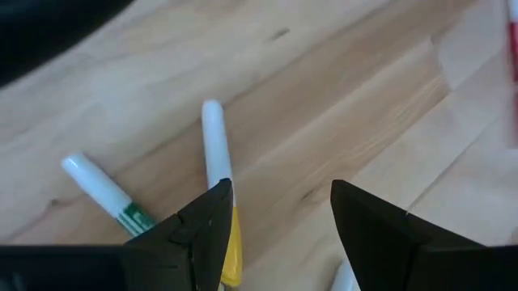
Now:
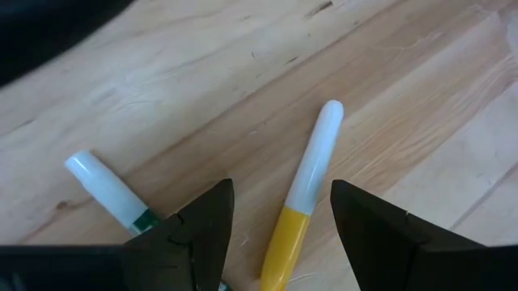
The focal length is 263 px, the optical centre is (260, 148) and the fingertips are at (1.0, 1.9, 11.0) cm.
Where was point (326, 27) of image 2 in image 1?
[283, 50]
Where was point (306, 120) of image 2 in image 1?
[268, 128]
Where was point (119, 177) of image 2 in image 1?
[108, 175]
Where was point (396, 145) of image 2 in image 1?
[346, 149]
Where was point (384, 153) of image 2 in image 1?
[335, 156]
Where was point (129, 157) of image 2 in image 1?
[117, 158]
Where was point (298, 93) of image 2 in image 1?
[261, 105]
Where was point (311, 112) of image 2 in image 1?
[272, 121]
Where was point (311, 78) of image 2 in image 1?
[271, 93]
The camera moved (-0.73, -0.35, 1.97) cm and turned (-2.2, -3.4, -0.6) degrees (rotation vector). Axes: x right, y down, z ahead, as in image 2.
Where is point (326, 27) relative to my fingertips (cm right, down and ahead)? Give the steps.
Same point in image 1: (283, 50)
Lens distortion: small
With the camera's turn undone = (283, 50) rotated by (2.2, 3.4, 0.6) degrees = (300, 38)
Parallax in x = 300 - 326 = -26 px
Pixels from centre = 300 - 260 = 40 px
Depth = (focal length * move right - pixels from centre * move ahead) / parallax = (263 * (-0.73) - 40 * 1.97) / (-26) = (-191.99 - 78.8) / (-26) = -270.79 / (-26) = 10.4 cm
Right of the camera = (x - centre x) * depth / focal length = (326 - 260) * 10.4 / 263 = 2.6 cm
Down from the camera = (y - centre y) * depth / focal length = (27 - 148) * 10.4 / 263 = -4.8 cm
From the fingertips = (right, down, depth) - fingertips = (2.6, -4.8, 10.4) - (1.0, 1.9, 11.0) = (1.6, -6.7, -0.6) cm
Would the fingertips close on that exact spot? no
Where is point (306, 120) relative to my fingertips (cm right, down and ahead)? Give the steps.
Same point in image 1: (268, 128)
Lens distortion: small
With the camera's turn undone = (268, 128) rotated by (2.2, 3.4, 0.6) degrees = (284, 118)
Parallax in x = 284 - 306 = -22 px
Pixels from centre = 284 - 260 = 24 px
Depth = (focal length * move right - pixels from centre * move ahead) / parallax = (263 * (-0.73) - 24 * 1.97) / (-22) = (-191.99 - 47.28) / (-22) = -239.27 / (-22) = 10.9 cm
Right of the camera = (x - centre x) * depth / focal length = (306 - 260) * 10.9 / 263 = 1.9 cm
Down from the camera = (y - centre y) * depth / focal length = (120 - 148) * 10.9 / 263 = -1.2 cm
From the fingertips = (right, down, depth) - fingertips = (1.9, -1.2, 10.9) - (1.0, 1.9, 11.0) = (0.9, -3.1, -0.1) cm
Would the fingertips close on that exact spot? no
